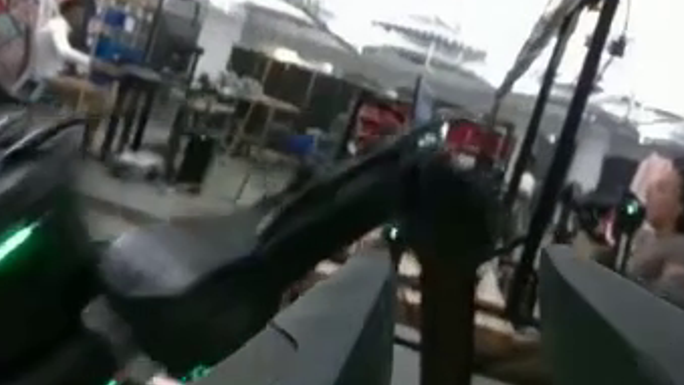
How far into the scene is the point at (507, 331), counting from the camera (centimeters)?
The point at (507, 331) sits about 165.5 centimeters away.
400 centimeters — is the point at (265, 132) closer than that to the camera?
no
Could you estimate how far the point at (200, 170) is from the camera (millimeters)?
I'd say 5719 millimeters.
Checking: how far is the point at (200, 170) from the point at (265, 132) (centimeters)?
Just about 64.7 centimeters.
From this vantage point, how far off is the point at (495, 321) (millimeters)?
The point at (495, 321) sits about 1709 millimeters away.
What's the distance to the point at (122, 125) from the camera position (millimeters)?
Looks like 5725 millimeters.
